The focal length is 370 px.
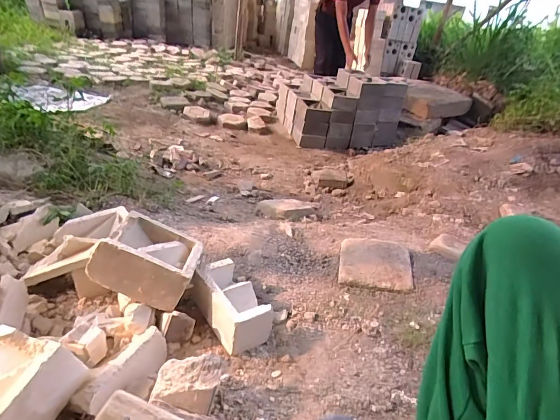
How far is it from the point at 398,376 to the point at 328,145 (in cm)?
217.2

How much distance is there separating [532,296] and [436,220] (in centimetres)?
106.4

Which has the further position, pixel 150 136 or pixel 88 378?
pixel 150 136

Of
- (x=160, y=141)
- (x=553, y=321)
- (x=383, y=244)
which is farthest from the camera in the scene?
(x=160, y=141)

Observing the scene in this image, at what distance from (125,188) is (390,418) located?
3.534 feet

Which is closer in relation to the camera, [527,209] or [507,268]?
[507,268]

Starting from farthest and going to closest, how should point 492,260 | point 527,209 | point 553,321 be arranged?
point 527,209
point 492,260
point 553,321

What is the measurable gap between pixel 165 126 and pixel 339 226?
1.57 metres

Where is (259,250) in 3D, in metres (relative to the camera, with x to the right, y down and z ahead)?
(-0.062, 0.121, 1.114)

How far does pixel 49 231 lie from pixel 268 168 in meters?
1.39

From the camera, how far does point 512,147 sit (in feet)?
6.39

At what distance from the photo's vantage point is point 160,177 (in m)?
1.92

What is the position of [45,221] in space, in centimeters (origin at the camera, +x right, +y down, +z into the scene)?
(-64.0, 3.1, 103.9)

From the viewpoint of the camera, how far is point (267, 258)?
1.09 metres

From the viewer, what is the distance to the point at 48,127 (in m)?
1.58

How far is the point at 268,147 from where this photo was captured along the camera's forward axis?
8.396 ft

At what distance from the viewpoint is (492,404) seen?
1.257ft

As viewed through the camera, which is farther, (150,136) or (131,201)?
(150,136)

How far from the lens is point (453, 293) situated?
43.4 cm

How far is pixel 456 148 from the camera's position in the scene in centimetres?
194.3

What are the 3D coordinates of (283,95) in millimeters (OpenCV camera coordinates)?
(28, -868, 2791)

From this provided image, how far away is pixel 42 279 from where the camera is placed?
0.86 meters

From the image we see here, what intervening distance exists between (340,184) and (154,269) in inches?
55.69
